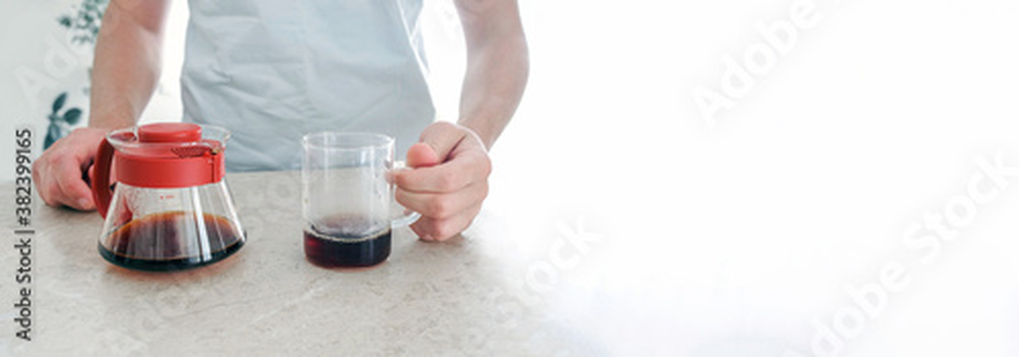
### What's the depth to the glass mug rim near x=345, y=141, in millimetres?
Somewhere near 878 millimetres.

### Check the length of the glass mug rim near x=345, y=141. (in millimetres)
I'd guess 81 millimetres.

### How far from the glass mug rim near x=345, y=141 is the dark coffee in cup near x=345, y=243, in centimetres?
roughly 10.3 centimetres

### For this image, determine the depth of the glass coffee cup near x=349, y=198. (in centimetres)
Roughly 84.0 centimetres.

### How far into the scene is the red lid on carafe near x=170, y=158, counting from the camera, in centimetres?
It's roughly 76.1 centimetres from the lens.

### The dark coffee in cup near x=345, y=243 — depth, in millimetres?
That's 821 millimetres.

